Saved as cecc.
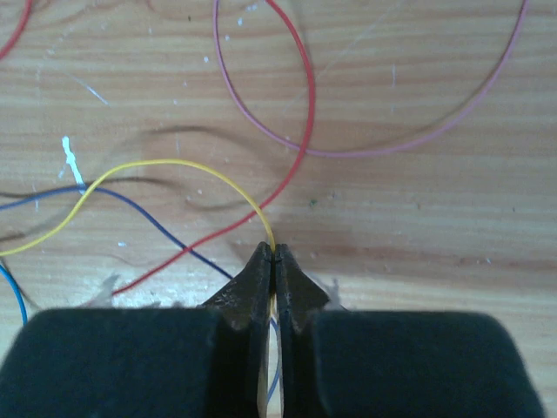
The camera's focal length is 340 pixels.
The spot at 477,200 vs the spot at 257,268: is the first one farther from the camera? Yes
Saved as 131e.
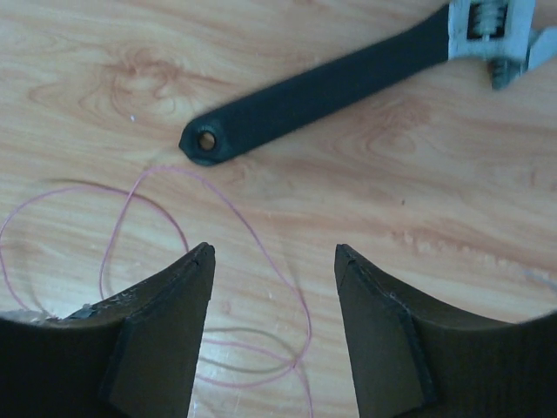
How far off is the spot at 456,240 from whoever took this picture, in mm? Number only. 177
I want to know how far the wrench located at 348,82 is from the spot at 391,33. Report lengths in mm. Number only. 32
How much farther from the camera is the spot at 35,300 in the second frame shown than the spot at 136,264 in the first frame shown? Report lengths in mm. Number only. 28
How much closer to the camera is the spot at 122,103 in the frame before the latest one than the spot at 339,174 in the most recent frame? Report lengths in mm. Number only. 27
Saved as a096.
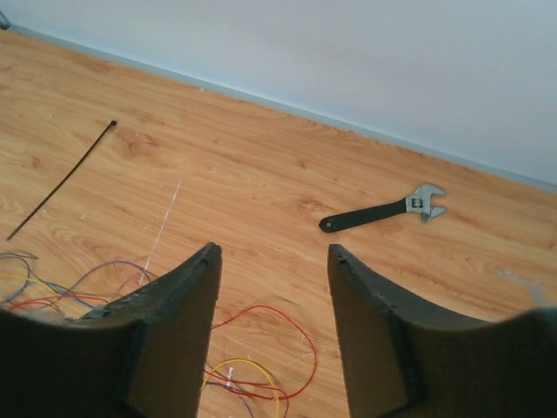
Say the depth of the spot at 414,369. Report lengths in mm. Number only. 66
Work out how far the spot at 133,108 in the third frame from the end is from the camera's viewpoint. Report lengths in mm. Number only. 143
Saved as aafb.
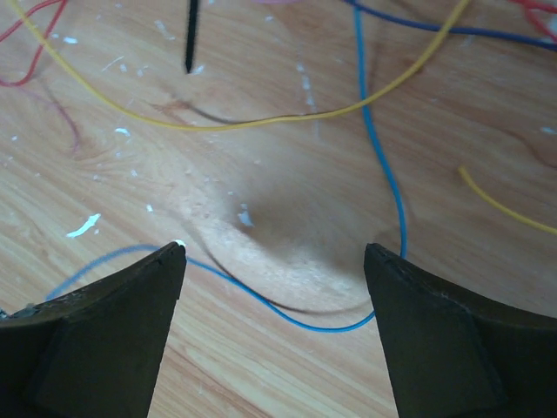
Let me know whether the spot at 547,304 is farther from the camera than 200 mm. No
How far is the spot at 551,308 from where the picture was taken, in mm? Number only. 132
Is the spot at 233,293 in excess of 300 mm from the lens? No
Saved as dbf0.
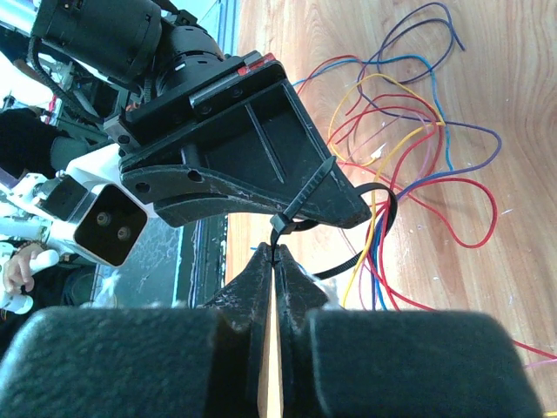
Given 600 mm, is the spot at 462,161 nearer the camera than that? Yes
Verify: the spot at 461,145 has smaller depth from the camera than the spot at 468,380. No
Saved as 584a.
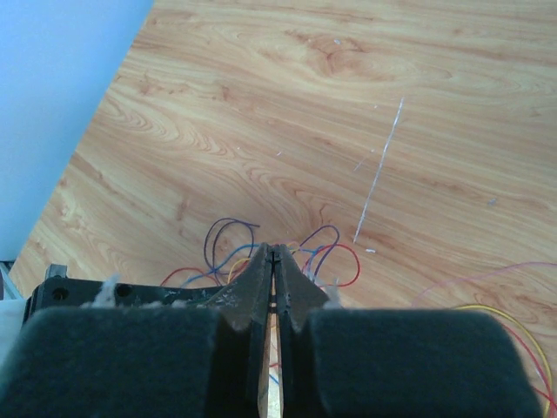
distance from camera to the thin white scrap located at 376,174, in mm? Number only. 363
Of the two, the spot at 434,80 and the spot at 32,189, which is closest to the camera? spot at 434,80
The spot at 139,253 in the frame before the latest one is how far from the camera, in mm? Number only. 660
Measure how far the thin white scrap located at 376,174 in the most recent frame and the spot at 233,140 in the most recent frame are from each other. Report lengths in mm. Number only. 205
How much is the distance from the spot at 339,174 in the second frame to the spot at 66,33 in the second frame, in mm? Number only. 146
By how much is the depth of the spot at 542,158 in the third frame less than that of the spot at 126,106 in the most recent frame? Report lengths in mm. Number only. 107
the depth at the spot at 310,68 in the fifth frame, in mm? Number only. 411
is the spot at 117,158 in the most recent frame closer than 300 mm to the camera No
